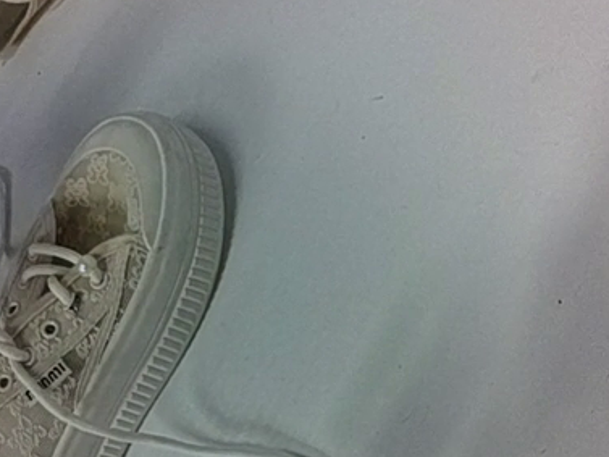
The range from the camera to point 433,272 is 0.235 meters.
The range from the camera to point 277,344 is 0.246 meters.
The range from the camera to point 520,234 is 0.228 meters.
